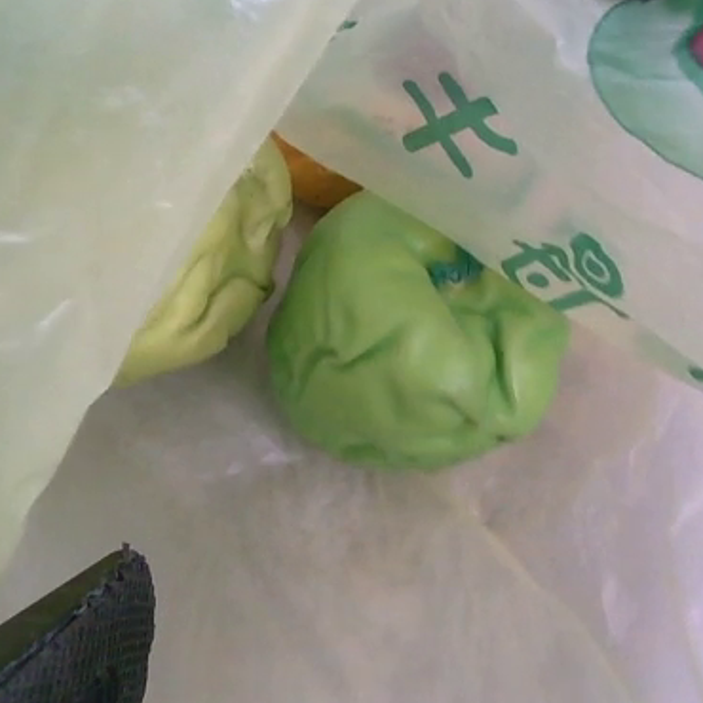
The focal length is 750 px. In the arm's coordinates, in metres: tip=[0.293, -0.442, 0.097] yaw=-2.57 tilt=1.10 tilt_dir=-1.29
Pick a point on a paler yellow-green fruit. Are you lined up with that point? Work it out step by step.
Paler yellow-green fruit: at (217, 282)
Where the gripper would land if lowered vertically: (248, 665)
Offset right in the picture: about -0.028 m
Offset up in the picture: about 0.064 m
Picture right, in the arm's axes = (cos(yaw), sin(yaw)) = (cos(-2.57), sin(-2.57)) = (-0.841, -0.541)
Picture up, in the arm's axes = (-sin(yaw), cos(yaw)) = (0.541, -0.841)
Move = offset right * picture right + offset up * picture up = -0.028 * (-0.841, -0.541) + 0.064 * (0.541, -0.841) = (0.058, -0.039) m
Goal = tip + move = (0.293, -0.442) + (0.058, -0.039) = (0.351, -0.481) m
Distance to move = sqrt(0.058^2 + (-0.039)^2) = 0.070 m
Lined up (within 0.02 m)? 0.070 >= 0.02, so no
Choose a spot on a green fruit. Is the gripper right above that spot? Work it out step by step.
Green fruit: at (417, 339)
Where the gripper would land if lowered vertically: (248, 665)
Offset right in the picture: about 0.008 m
Offset up in the picture: about 0.053 m
Picture right, in the arm's axes = (cos(yaw), sin(yaw)) = (cos(-2.57), sin(-2.57)) = (-0.841, -0.541)
Picture up, in the arm's axes = (-sin(yaw), cos(yaw)) = (0.541, -0.841)
Move = offset right * picture right + offset up * picture up = 0.008 * (-0.841, -0.541) + 0.053 * (0.541, -0.841) = (0.022, -0.049) m
Goal = tip + move = (0.293, -0.442) + (0.022, -0.049) = (0.315, -0.491) m
Distance to move = sqrt(0.022^2 + (-0.049)^2) = 0.054 m
Lined up (within 0.02 m)? 0.054 >= 0.02, so no
